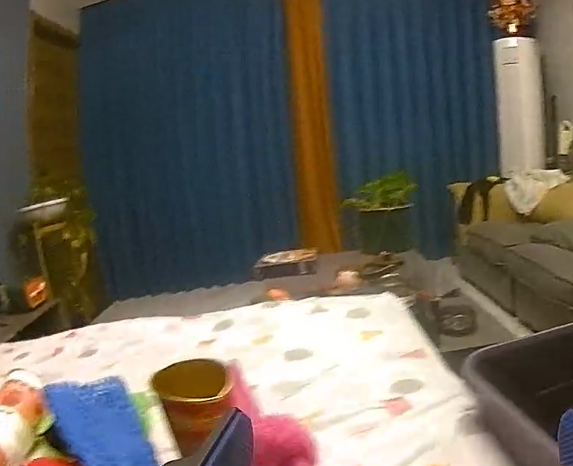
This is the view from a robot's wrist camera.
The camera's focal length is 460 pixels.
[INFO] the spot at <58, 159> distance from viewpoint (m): 3.0
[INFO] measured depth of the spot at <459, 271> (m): 2.8
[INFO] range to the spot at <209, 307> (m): 3.0
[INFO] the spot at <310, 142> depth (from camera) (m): 3.3
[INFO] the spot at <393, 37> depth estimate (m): 3.2
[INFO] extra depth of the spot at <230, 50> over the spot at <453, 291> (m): 1.9
